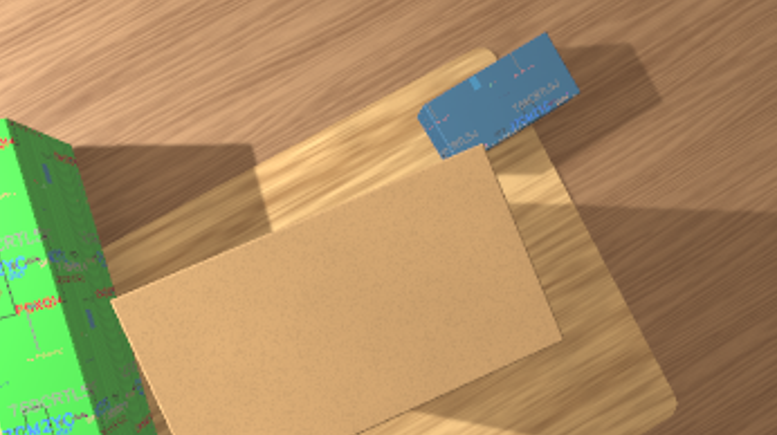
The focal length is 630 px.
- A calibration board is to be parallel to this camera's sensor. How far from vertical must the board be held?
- About 84 degrees.
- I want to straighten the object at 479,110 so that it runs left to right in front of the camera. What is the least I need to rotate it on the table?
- About 32 degrees.
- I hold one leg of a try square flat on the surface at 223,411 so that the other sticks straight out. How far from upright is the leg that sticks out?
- About 0 degrees.
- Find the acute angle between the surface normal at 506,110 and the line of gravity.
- About 0 degrees.
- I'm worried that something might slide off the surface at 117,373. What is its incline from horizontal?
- About 90 degrees.
